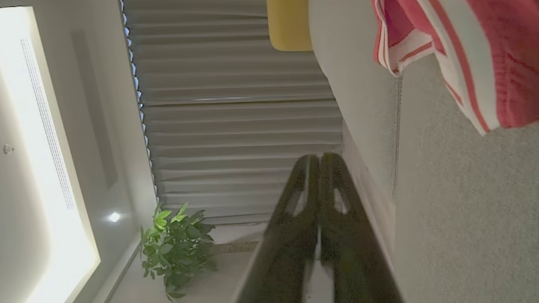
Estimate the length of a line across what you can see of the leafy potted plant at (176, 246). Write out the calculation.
Physical span ~ 78.1 cm
Opposite edges: (173, 211), (182, 296)
Span in pixels = sqrt((182 - 173)**2 + (296 - 211)**2) = 85 px
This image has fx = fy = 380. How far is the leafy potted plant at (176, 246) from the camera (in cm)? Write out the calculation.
Distance from the camera = focal length * physical span / span in pixels = 380 * 78.1 / 85 = 349.2 cm
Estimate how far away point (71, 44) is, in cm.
326.5
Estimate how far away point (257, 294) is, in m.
0.06
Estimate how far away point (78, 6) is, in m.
3.38
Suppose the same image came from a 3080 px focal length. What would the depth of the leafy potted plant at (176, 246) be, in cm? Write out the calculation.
Distance from the camera = focal length * physical span / span in pixels = 3080 * 78.1 / 85 = 2830.0 cm
